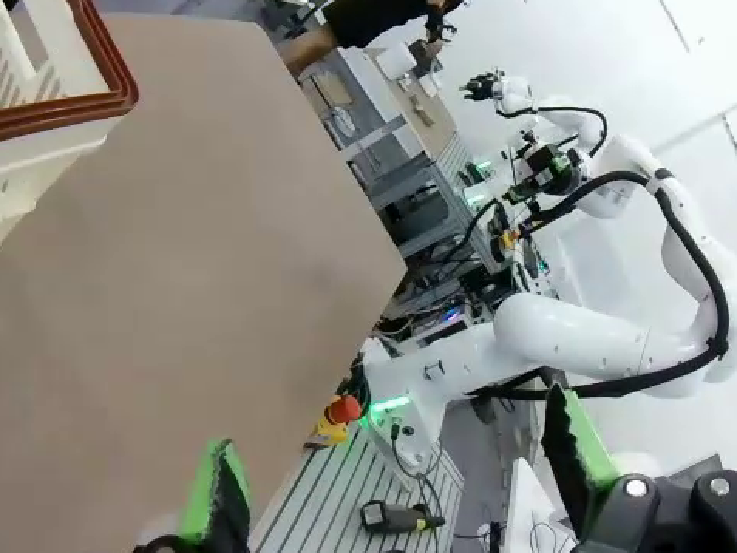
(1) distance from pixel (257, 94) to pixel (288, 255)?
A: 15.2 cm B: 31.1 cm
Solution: B
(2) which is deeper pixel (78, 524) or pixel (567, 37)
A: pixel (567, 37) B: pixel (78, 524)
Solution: A
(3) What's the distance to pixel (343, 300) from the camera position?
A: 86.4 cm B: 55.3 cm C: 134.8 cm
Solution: A
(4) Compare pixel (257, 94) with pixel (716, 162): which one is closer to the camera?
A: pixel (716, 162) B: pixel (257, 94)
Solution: B
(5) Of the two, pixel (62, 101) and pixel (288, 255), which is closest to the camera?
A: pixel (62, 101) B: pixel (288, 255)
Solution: A
